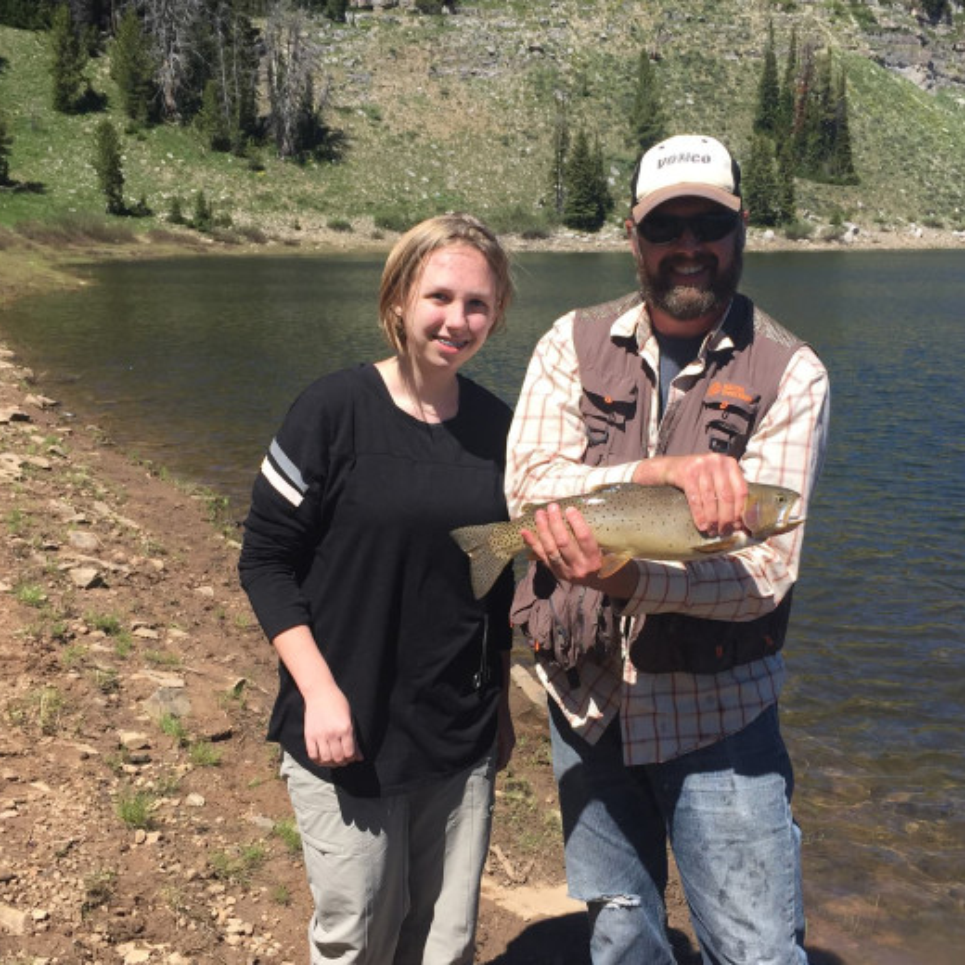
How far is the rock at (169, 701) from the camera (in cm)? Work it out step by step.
Endpoints: (141, 703), (190, 703)
Physical size ~ 32.0 cm
Size in pixels = 190 - 141 = 49 px
Focal length ~ 1090 px
Depth = focal length * physical size / size in pixels = 1090 * 32.0 / 49 = 711.8 cm
